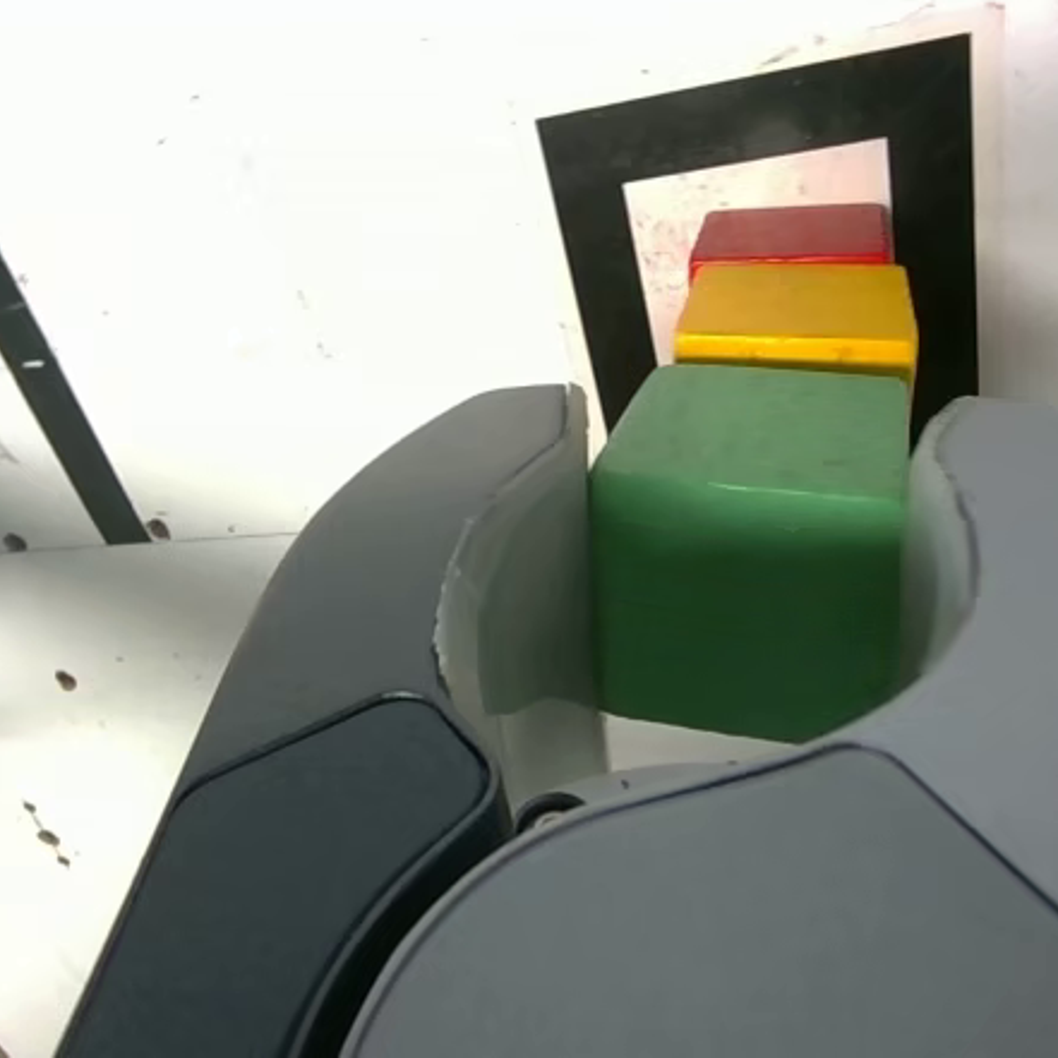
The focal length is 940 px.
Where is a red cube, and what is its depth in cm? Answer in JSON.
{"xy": [850, 231], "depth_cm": 20.0}
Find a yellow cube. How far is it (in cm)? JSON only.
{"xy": [809, 315], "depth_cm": 16.3}
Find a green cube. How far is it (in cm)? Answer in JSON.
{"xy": [771, 632], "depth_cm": 12.0}
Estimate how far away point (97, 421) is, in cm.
30.0
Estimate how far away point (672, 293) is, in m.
0.238
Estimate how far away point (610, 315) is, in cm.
24.5
